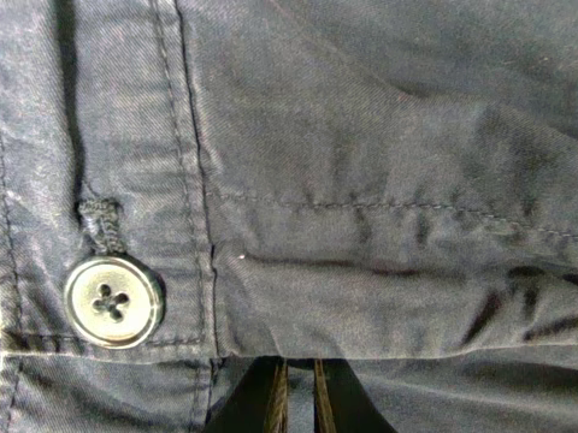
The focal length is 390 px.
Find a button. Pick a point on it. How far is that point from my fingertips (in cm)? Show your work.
Where the fingertips would meet: at (299, 355), depth: about 9.5 cm
Button: at (113, 300), depth: about 6.8 cm
Ahead = object depth - fingertip depth = 6.8 - 9.5 = -2.7 cm
Right of the fingertips: about -3.2 cm
Down from the fingertips: about -1.9 cm
Total distance = sqrt(ahead^2 + right^2 + down^2) = sqrt((-2.7)^2 + (-3.2)^2 + (-1.9)^2) = 4.6 cm
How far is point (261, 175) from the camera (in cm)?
7.0
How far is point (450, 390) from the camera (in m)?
0.099
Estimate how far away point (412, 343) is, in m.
0.082
